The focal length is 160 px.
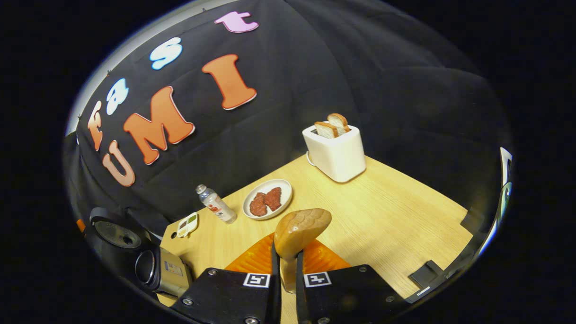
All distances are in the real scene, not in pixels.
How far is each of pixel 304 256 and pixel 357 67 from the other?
2.605 ft

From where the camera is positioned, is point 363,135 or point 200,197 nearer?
point 200,197

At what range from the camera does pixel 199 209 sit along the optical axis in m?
0.73

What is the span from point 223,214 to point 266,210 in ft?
0.53

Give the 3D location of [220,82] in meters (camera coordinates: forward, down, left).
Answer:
(0.532, -0.397, 0.290)

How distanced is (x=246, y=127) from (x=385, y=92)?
65.6 centimetres

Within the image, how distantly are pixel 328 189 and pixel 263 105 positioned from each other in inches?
19.05

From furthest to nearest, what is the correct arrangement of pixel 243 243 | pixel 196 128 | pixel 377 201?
pixel 196 128, pixel 243 243, pixel 377 201

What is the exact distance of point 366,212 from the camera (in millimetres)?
313

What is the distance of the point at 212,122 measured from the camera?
0.59 metres

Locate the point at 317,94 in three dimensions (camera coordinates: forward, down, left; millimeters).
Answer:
(677, -377, -149)

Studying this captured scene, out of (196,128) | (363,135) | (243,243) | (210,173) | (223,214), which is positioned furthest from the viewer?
(363,135)

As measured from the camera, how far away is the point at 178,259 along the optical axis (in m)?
0.30

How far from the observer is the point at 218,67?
49.8 cm

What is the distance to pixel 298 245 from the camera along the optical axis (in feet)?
0.30

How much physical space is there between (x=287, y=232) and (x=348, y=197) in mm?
347

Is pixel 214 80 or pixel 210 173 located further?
pixel 210 173

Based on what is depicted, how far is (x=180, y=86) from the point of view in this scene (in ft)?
1.54

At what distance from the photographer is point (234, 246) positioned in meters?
0.38

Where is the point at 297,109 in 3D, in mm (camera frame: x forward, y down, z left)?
(682, -285, -46)

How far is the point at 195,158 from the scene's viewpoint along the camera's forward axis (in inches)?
24.70

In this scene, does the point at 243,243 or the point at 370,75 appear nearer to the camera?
the point at 243,243

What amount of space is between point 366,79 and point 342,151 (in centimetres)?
48.8
